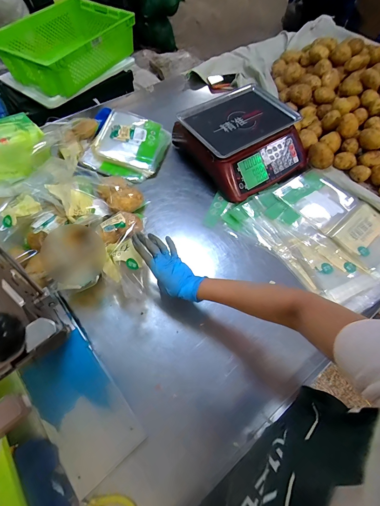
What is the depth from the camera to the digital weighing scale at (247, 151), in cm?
78.4
